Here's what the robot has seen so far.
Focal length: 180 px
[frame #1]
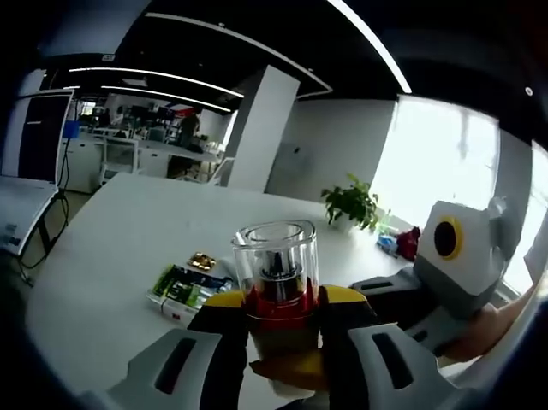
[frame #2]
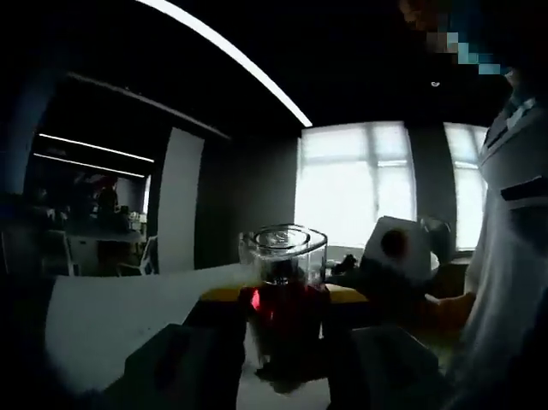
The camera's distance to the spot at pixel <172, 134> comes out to 2.5 m.
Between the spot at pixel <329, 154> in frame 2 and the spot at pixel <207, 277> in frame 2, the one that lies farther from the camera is the spot at pixel <329, 154> in frame 2.
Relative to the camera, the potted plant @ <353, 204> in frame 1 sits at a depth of 1.0 m.
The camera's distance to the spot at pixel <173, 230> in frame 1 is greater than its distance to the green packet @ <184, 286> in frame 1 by 0.2 m.
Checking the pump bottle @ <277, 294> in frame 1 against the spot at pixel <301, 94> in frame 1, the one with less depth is the pump bottle @ <277, 294> in frame 1.
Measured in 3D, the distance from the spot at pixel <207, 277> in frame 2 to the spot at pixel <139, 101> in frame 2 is 2.7 m.
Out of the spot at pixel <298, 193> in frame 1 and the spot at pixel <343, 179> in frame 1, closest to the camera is the spot at pixel <343, 179> in frame 1.
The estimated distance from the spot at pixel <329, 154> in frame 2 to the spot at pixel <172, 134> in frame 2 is 2.6 m.
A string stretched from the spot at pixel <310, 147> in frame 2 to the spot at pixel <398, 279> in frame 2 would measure 2.9 m.
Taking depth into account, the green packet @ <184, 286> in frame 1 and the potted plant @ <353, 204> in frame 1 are 0.9 m apart.
